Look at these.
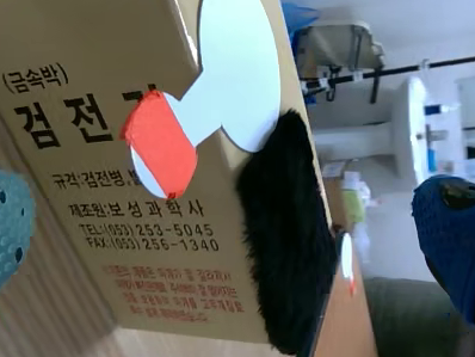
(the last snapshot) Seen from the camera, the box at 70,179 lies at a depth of 20.9 cm.
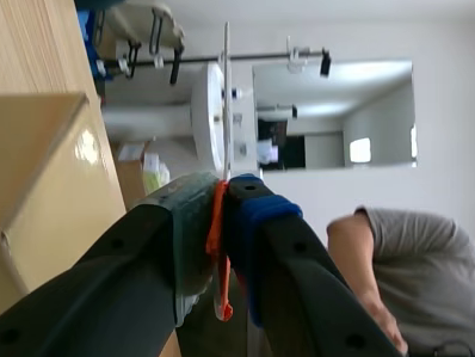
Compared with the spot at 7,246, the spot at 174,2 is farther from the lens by 211.6 cm.
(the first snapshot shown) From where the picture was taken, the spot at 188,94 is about 15.1 cm away.
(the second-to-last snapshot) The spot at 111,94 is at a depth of 17.4 cm.
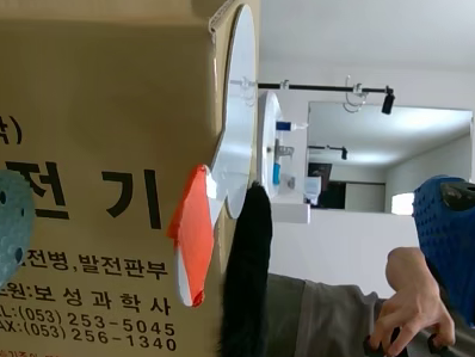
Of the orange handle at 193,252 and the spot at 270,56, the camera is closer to the orange handle at 193,252.
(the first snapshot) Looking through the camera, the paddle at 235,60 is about 18.3 cm away.
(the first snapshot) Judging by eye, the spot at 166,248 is 21.0 cm from the camera.
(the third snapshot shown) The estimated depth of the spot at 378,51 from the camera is 234.3 cm.
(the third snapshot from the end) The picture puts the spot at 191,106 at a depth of 15.3 cm.
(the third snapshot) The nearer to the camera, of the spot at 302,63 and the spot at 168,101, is the spot at 168,101.
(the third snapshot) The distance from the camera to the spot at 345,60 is 249.1 cm.
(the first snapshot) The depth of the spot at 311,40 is 225.2 cm.
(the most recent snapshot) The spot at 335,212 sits 255.1 cm from the camera.
